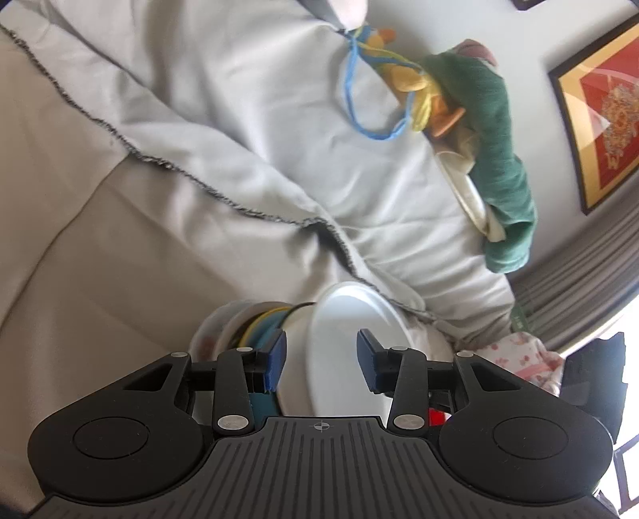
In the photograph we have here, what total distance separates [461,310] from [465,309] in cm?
1.6

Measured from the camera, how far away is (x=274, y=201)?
471mm

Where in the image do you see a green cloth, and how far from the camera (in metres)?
(499, 159), 0.492 metres

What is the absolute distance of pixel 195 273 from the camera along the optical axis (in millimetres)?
289

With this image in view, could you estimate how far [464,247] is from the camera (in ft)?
2.287

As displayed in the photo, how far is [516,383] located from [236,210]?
15.09 inches

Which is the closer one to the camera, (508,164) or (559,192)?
(508,164)

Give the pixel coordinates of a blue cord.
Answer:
(349, 85)

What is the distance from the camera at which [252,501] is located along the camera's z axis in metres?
0.038

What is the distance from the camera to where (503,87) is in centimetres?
42.3

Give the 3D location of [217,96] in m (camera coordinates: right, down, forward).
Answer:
(-0.157, -0.252, 0.383)

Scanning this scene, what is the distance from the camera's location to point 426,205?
602mm

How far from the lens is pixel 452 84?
1.513 ft

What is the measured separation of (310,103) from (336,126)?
0.060 metres

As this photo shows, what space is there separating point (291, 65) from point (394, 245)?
433 millimetres

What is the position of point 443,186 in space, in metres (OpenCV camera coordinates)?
(0.256, -0.161, 0.579)

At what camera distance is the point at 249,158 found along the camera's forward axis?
0.437 metres

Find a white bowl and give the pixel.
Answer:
(351, 339)

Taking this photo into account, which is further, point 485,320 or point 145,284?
point 485,320

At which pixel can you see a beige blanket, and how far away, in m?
(120, 247), 0.240 m

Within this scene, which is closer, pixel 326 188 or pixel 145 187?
pixel 145 187
